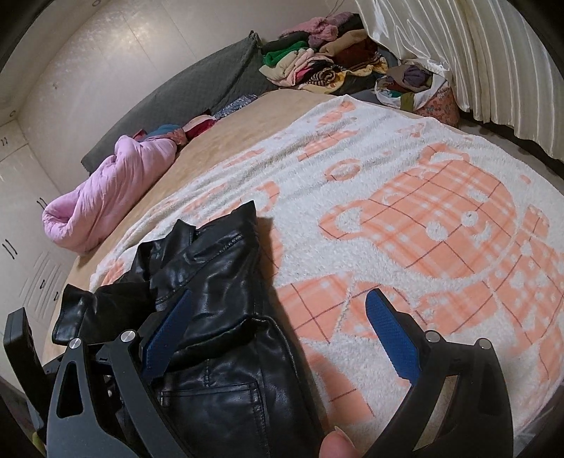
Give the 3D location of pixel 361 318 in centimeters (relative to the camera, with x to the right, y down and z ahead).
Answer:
(7.0, 7.5, 16.7)

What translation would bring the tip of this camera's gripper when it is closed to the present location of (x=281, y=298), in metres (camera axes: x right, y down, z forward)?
(0.000, 0.035, 0.098)

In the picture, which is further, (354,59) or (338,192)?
(354,59)

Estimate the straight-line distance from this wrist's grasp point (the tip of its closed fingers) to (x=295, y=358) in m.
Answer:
0.075

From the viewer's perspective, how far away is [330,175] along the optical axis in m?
0.331

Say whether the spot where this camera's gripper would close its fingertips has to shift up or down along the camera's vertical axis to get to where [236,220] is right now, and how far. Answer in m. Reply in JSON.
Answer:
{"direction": "up", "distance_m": 0.053}

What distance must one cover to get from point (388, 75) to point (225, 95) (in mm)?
1335

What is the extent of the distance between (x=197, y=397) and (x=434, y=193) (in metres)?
0.356

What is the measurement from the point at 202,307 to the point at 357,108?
0.583m

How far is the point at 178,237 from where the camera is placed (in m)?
0.365

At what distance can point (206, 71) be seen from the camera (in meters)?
1.441

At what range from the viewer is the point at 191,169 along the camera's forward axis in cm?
79.2

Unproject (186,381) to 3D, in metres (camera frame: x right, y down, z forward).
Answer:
(-0.106, 0.168, 0.183)

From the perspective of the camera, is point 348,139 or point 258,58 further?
point 258,58

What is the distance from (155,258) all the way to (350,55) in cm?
170.7

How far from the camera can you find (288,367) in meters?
0.149

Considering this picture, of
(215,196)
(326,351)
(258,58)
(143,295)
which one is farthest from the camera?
(258,58)

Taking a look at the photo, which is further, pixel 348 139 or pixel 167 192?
pixel 167 192

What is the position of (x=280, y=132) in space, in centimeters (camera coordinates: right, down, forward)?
(0.1, -30.2, 61.1)

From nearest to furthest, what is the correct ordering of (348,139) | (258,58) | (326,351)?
(326,351), (348,139), (258,58)

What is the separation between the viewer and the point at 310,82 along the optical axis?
122.3cm

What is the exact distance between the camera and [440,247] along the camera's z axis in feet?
0.560

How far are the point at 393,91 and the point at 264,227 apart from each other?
1347 mm

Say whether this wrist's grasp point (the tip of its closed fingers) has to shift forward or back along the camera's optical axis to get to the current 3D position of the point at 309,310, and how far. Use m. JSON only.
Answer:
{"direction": "forward", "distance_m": 0.069}

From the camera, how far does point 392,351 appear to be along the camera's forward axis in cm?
7.6

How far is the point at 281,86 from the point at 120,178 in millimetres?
1399

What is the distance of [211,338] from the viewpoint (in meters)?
0.194
